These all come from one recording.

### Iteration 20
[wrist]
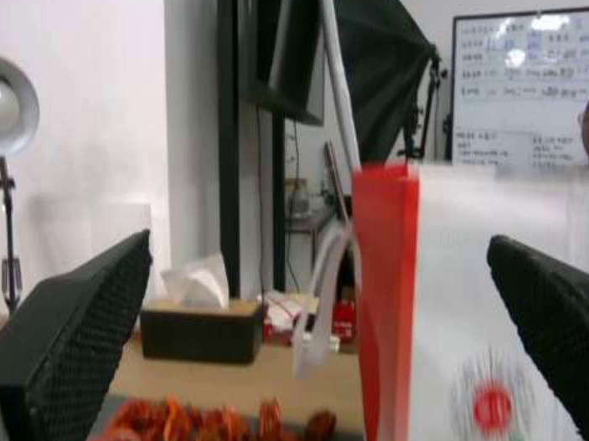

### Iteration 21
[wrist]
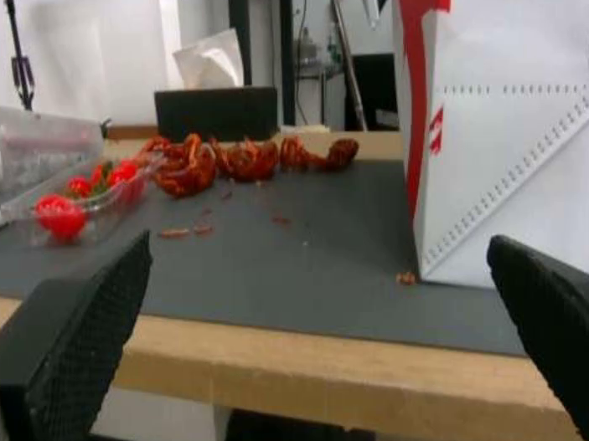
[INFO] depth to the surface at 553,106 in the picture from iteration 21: 25.6 centimetres
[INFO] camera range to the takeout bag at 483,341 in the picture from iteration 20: 24.0 centimetres
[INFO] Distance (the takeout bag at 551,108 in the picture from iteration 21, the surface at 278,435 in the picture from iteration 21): 112.8 centimetres
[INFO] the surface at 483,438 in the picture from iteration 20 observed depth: 24.3 centimetres
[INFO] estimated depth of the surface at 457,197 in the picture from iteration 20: 23.9 centimetres
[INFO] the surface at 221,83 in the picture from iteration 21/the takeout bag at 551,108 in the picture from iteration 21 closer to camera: the takeout bag at 551,108 in the picture from iteration 21
